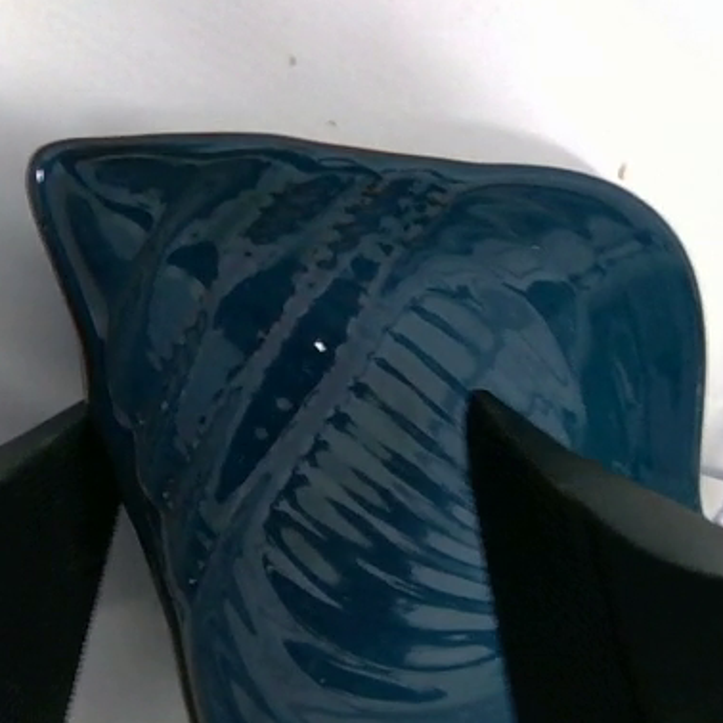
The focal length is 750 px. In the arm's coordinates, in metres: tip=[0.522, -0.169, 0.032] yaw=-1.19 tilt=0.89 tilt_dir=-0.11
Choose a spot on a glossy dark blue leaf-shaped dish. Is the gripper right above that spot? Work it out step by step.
Glossy dark blue leaf-shaped dish: pixel (295, 306)
Spot straight below the gripper: (294, 399)
Gap right in the image ≈ -0.001 m
Gap up in the image ≈ 0.019 m
Image right, in the arm's axes = (cos(yaw), sin(yaw)) = (cos(-1.19), sin(-1.19)) = (0.372, -0.928)
Image up, in the arm's axes = (-sin(yaw), cos(yaw)) = (0.928, 0.372)
Move = gap right * image right + gap up * image up = -0.001 * (0.372, -0.928) + 0.019 * (0.928, 0.372) = (0.017, 0.008) m
Goal = tip + move = (0.522, -0.169) + (0.017, 0.008) = (0.539, -0.161) m
Length of the move = sqrt(0.017^2 + 0.008^2) = 0.019 m
Lined up (within 0.02 m)? 0.019 < 0.02, so yes
